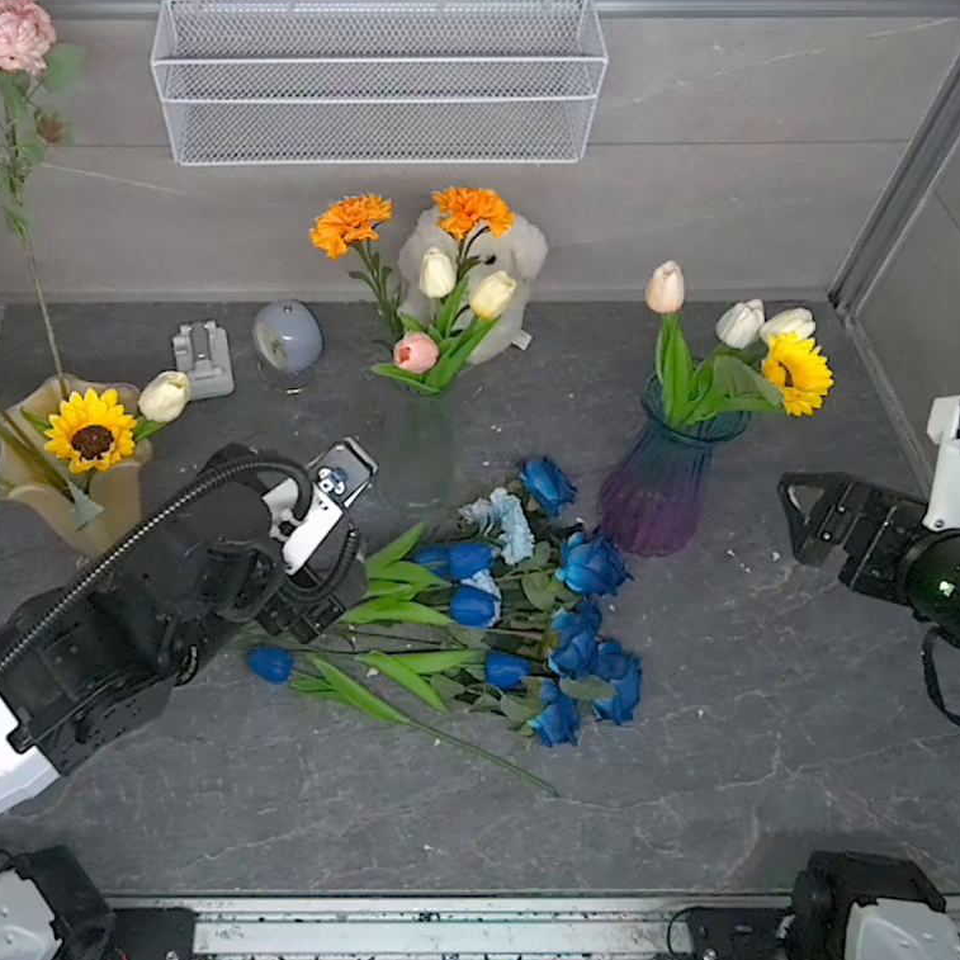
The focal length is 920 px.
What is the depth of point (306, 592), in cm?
61.5
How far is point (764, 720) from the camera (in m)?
0.878
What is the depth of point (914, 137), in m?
1.079
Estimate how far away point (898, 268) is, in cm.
119.3
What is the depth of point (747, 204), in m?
1.164
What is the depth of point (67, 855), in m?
0.696
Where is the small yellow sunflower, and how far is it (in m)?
(91, 433), 0.778 m
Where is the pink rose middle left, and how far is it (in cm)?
(3, 33), 74.8 cm
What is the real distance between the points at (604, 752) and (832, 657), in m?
0.261
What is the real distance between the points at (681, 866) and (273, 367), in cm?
66.8
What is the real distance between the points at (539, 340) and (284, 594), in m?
0.664
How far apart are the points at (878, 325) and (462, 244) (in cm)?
72.3
